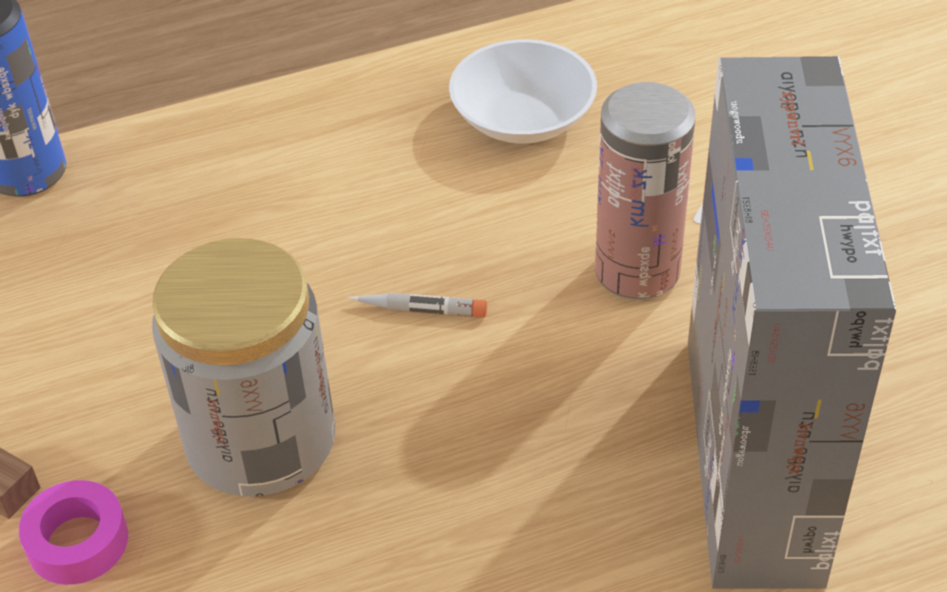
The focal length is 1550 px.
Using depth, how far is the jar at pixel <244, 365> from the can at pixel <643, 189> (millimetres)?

252

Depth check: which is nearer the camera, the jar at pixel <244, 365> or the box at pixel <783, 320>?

box

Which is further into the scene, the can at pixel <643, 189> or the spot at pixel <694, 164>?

spot at pixel <694, 164>

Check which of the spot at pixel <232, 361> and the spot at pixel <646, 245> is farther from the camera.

spot at pixel <646, 245>

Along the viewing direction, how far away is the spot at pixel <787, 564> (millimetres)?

792

